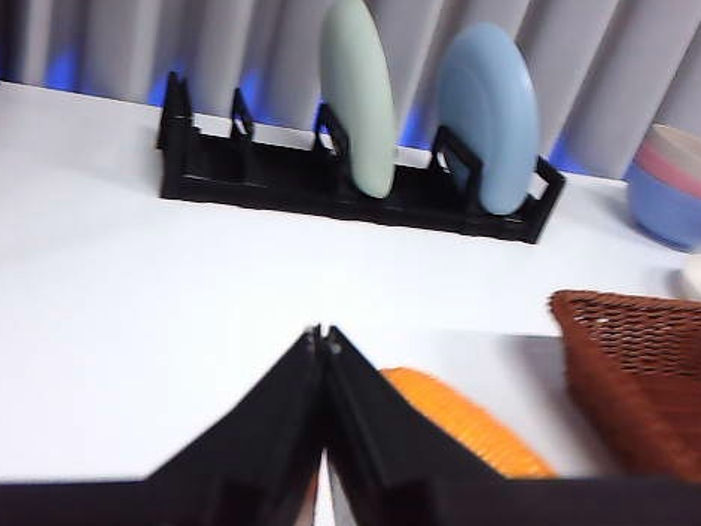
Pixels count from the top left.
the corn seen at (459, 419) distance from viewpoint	37 centimeters
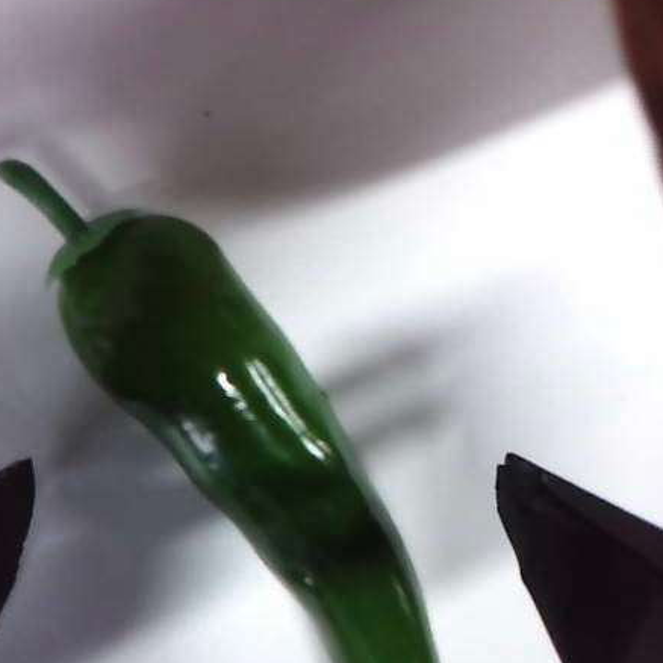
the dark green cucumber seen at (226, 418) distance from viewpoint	12 centimeters
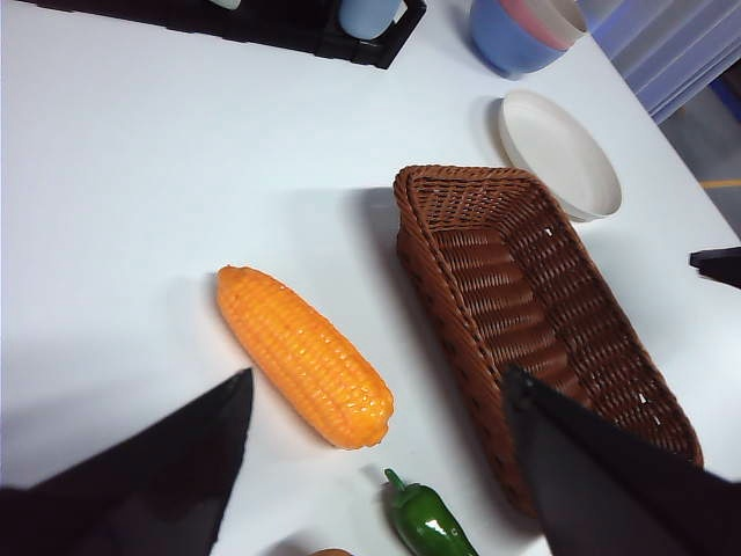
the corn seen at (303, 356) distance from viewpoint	30 centimeters
